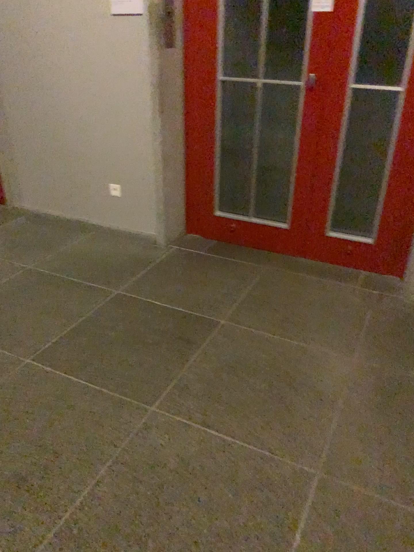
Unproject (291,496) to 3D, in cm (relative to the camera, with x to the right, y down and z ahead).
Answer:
(28, 74, 151)

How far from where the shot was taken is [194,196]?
10.6 ft

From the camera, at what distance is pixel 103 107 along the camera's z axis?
295 centimetres

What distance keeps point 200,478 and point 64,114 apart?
8.31 ft

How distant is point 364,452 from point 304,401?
1.02 ft

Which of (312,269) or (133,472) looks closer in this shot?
(133,472)

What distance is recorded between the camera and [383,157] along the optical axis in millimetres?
2564

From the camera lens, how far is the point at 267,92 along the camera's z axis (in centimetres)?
270

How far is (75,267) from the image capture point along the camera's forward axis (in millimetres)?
2916

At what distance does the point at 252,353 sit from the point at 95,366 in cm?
73

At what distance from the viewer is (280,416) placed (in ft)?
5.97

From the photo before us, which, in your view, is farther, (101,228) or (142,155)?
(101,228)

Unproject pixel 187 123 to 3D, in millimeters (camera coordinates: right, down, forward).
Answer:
(-121, -963, 2994)

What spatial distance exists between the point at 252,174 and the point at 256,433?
1.77m

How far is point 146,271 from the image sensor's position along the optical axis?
2871 mm

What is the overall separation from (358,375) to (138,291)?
1288mm

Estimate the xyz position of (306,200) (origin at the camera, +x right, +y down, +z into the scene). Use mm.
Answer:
(632, -439, 2887)

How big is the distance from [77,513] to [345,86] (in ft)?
7.78

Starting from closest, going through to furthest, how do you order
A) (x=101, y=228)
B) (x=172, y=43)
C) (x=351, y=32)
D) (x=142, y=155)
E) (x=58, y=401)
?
(x=58, y=401) → (x=351, y=32) → (x=172, y=43) → (x=142, y=155) → (x=101, y=228)

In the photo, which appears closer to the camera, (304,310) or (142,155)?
(304,310)

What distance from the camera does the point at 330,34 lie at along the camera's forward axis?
2.44 m

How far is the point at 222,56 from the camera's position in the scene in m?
2.74

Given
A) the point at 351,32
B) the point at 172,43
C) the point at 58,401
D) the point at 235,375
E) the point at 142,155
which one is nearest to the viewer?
the point at 58,401
